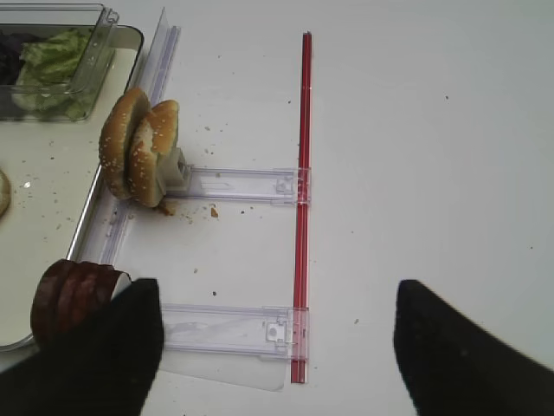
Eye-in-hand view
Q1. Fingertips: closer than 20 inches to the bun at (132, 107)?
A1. yes

